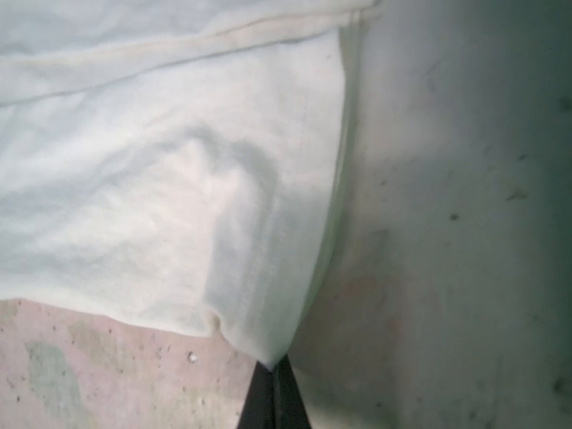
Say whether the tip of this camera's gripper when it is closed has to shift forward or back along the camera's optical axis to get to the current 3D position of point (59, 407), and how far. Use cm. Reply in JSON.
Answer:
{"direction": "forward", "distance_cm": 2.7}

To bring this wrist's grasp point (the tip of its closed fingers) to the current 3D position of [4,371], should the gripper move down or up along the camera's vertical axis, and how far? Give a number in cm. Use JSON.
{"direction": "down", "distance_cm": 3.2}

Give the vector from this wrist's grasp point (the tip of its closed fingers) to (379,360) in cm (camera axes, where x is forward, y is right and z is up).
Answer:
(0.3, 4.4, 0.0)

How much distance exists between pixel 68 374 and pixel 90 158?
0.355ft

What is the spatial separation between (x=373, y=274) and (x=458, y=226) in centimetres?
3.4

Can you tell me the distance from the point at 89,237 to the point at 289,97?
11.5 centimetres

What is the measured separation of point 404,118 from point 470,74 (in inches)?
1.02

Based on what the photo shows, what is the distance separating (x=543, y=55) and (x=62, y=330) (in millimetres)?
237

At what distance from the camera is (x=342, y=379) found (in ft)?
0.319

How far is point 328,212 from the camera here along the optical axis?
99 mm

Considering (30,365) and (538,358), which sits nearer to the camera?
(538,358)

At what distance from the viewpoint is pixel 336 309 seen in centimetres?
9.9

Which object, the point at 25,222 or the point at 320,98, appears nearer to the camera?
the point at 320,98

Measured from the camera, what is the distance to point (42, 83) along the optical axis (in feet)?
0.401

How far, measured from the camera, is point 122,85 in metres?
0.109

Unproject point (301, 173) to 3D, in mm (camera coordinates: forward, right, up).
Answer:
(98, 6, 15)

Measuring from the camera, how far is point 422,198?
96 mm

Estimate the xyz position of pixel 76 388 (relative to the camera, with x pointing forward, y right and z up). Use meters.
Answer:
(0.117, -0.111, -0.086)

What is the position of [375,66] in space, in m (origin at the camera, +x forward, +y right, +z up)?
(0.099, 0.034, 0.054)

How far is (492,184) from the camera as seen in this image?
0.092 meters

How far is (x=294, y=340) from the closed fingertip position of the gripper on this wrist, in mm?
14

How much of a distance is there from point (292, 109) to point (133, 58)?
0.080 m

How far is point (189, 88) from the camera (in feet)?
0.334

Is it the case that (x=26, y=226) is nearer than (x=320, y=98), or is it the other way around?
(x=320, y=98)

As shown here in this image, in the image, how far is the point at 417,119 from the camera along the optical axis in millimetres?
97
